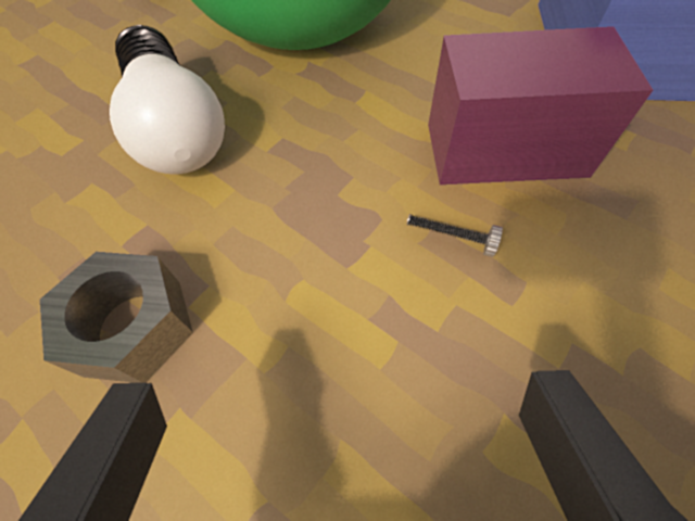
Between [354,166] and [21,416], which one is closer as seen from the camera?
[21,416]

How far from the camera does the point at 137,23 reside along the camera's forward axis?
24.8cm

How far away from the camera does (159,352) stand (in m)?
0.136

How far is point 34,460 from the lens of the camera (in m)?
0.128

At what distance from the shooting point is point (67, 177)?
18.7 centimetres

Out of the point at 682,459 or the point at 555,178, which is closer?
the point at 682,459

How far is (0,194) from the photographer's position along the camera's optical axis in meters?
0.183

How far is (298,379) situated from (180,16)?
0.769 ft

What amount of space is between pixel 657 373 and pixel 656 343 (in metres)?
0.011

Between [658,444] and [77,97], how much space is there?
290 millimetres

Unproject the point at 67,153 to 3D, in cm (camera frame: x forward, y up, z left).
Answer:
(19.5, 5.1, 13.3)

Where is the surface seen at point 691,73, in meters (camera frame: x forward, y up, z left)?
(0.186, 0.085, -0.156)

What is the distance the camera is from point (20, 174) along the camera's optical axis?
0.621 ft

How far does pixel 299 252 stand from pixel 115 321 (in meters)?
0.072

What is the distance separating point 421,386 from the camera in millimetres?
136

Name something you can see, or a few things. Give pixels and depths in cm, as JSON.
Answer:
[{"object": "bulb", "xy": [162, 105], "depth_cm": 15.1}, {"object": "block", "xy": [531, 104], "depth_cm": 14.3}, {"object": "nut", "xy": [95, 303], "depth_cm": 14.5}, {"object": "bolt", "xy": [462, 233], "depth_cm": 15.7}]

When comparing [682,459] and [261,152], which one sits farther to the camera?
[261,152]

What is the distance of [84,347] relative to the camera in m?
0.125
